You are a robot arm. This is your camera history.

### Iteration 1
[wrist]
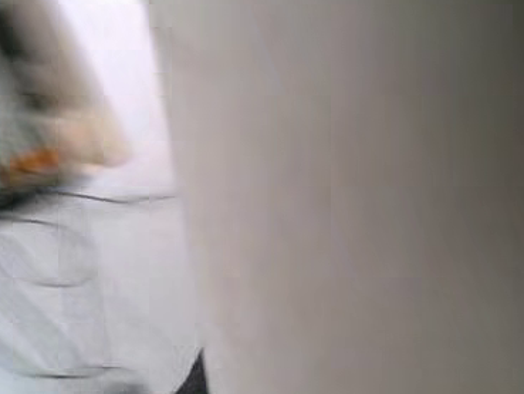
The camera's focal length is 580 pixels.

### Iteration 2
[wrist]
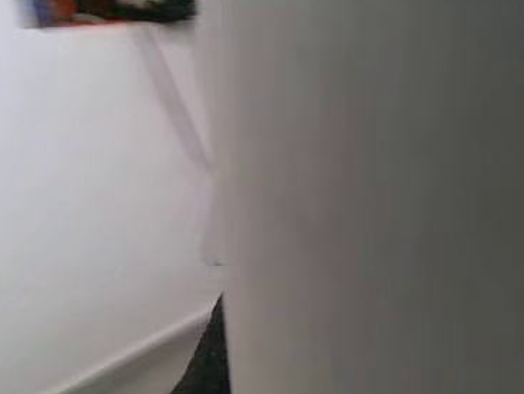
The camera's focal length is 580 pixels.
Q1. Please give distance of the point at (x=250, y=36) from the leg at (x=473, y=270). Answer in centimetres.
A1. 3.0 cm

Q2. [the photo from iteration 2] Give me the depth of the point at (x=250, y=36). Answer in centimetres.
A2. 5.4 cm

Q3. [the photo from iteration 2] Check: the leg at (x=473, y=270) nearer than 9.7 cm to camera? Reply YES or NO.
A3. YES

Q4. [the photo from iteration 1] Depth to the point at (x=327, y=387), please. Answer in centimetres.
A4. 6.5 cm

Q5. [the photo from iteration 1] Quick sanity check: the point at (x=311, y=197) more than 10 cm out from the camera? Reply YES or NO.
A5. NO

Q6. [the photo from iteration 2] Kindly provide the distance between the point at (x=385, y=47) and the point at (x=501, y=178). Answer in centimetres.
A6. 1.5 cm

